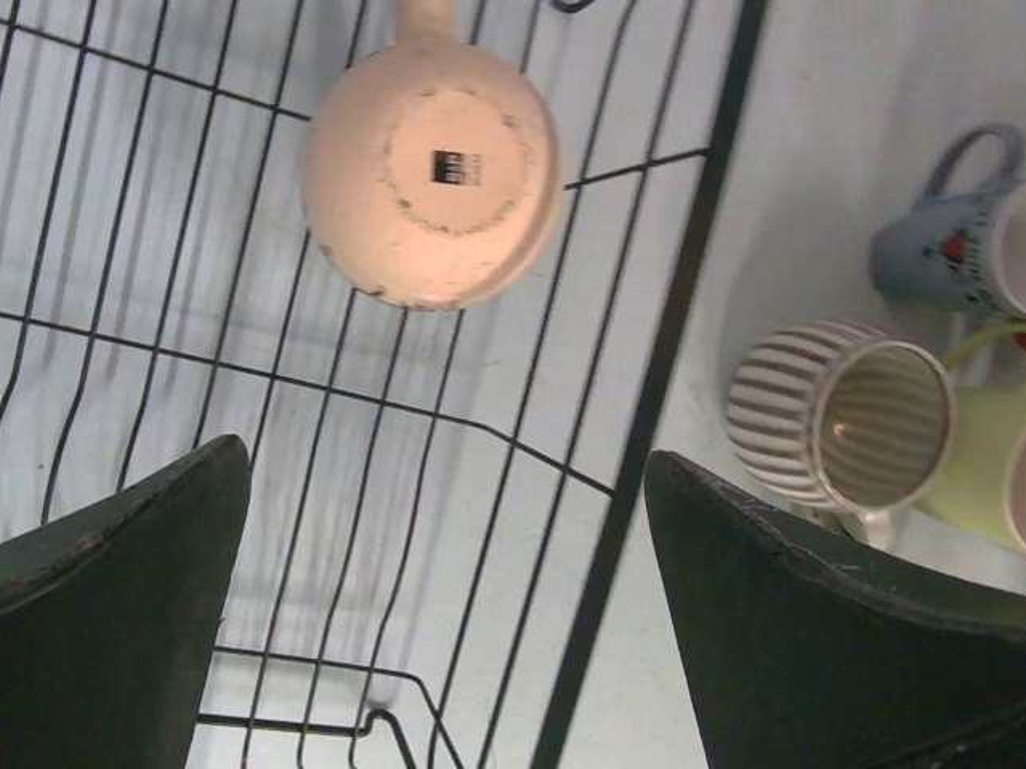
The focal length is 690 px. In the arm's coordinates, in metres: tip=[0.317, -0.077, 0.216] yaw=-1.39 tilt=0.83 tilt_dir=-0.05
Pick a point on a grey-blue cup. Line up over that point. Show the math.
Grey-blue cup: at (993, 249)
Where the gripper would land: (348, 391)
Gap right in the picture ≈ 0.297 m
Gap up in the picture ≈ 0.069 m
Picture right, in the arm's axes = (cos(yaw), sin(yaw)) = (cos(-1.39), sin(-1.39)) = (0.180, -0.984)
Picture up, in the arm's axes = (-sin(yaw), cos(yaw)) = (0.984, 0.180)
Move = gap right × picture right + gap up × picture up = 0.297 × (0.180, -0.984) + 0.069 × (0.984, 0.180) = (0.121, -0.280) m
Target = tip + move = (0.317, -0.077) + (0.121, -0.280) = (0.438, -0.357) m
Length of the move = √(0.121² + (-0.280)²) = 0.305 m
Already lined up (within 0.02 m)? 0.305 ≥ 0.02, so no
